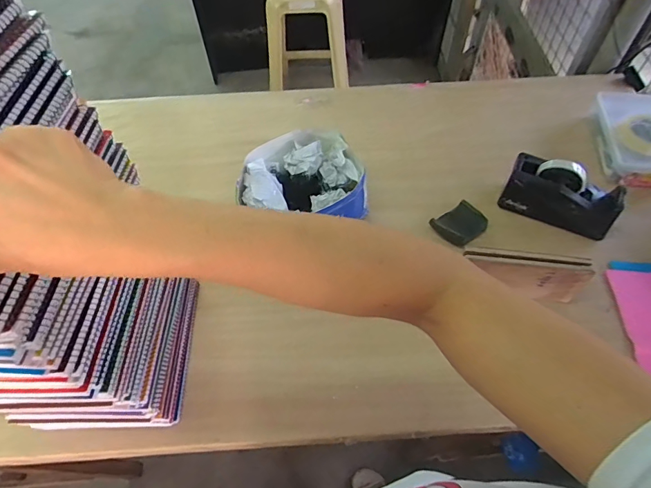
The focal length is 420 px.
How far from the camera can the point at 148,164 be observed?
1.006 metres

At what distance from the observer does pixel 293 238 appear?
254mm

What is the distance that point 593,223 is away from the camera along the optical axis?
2.829ft

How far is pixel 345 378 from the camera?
69.6cm

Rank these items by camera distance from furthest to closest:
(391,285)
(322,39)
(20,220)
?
1. (322,39)
2. (391,285)
3. (20,220)

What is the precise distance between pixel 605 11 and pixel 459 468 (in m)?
1.290

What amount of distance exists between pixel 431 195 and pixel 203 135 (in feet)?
1.925

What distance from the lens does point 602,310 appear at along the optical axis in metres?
0.776

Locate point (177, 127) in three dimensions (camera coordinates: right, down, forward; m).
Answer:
(-0.381, -0.299, 1.072)

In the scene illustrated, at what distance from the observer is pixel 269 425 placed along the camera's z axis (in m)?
0.668

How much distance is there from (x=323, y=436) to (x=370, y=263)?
49.0cm

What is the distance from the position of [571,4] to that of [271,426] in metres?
1.454

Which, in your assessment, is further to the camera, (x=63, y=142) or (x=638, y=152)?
(x=638, y=152)

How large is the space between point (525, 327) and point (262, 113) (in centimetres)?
96.3

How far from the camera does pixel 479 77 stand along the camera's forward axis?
2.218m

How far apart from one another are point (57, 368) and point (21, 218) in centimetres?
25.3

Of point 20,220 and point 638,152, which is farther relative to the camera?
point 638,152

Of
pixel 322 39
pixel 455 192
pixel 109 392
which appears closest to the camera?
pixel 109 392

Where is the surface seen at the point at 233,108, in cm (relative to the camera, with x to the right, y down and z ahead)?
(-24.2, -35.9, 110.3)

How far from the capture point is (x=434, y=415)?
651 mm

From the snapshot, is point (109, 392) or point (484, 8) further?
point (484, 8)

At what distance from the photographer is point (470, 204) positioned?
0.868 metres

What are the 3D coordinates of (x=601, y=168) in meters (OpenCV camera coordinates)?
(0.653, -0.179, 0.987)
